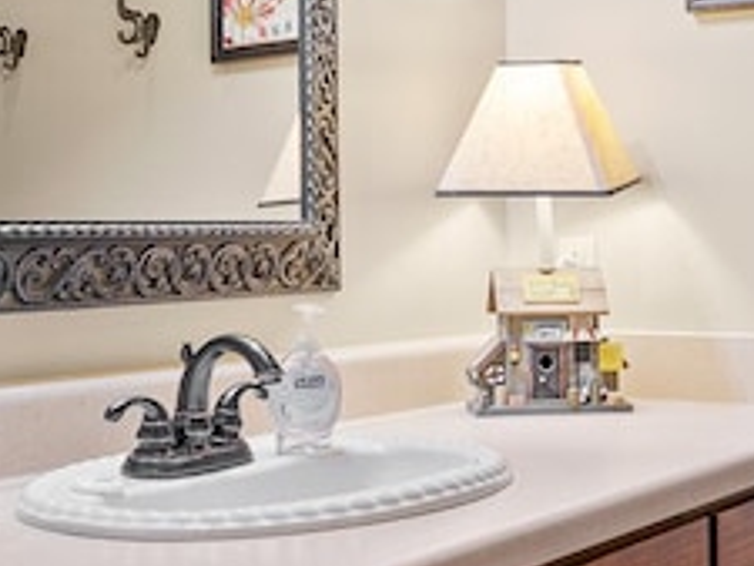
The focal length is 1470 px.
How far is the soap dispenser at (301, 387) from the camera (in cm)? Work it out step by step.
Opposite edges: (306, 304), (305, 451)
Actual span ≈ 15.2 cm
Apparent span = √((306 - 305)² + (451 - 304)²) = 147 px
Distance from the camera = focal length × actual span / apparent span = 1470 × 15.2 / 147 = 152.0 cm
